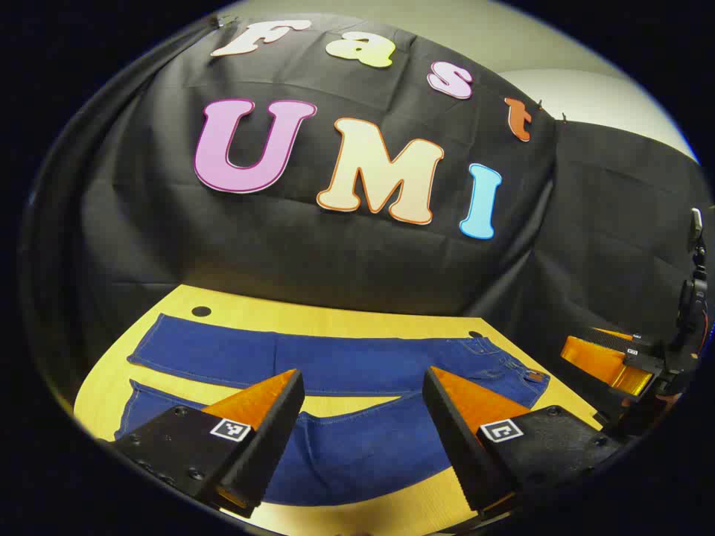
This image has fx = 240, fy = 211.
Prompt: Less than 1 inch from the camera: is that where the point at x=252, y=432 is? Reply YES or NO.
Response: NO

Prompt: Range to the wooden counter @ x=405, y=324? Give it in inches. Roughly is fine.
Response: 25 inches

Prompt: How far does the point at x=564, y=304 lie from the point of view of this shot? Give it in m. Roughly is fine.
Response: 0.58 meters

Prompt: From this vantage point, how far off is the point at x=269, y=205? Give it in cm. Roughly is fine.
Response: 52 centimeters

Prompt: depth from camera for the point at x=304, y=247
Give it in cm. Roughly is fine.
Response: 58 centimeters

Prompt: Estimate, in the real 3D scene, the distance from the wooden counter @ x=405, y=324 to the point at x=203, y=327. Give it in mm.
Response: 524 millimeters

